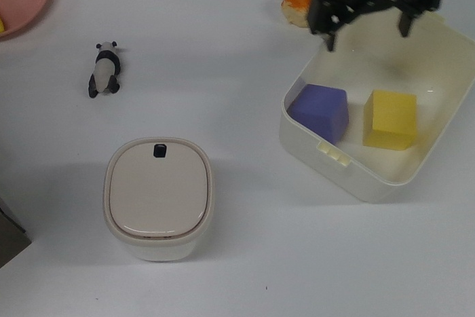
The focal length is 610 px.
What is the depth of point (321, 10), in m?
0.67
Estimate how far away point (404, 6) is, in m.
0.68
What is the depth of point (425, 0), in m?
0.70
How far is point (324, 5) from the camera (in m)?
0.66
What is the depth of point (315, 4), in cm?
67.8
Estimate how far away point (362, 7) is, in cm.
66.6
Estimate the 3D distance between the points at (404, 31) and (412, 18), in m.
0.03
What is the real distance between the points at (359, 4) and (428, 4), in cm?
8.9
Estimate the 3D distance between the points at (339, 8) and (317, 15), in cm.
3.6
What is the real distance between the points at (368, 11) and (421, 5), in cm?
7.8
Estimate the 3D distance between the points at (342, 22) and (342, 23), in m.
0.001
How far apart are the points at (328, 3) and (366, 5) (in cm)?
4.3
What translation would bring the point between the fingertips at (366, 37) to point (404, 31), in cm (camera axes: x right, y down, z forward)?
4.4, -0.6, -1.1
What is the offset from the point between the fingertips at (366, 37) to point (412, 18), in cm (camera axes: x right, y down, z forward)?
4.6, -1.9, -3.4
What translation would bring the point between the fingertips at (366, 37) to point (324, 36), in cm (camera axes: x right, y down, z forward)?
-5.6, 0.1, -2.7
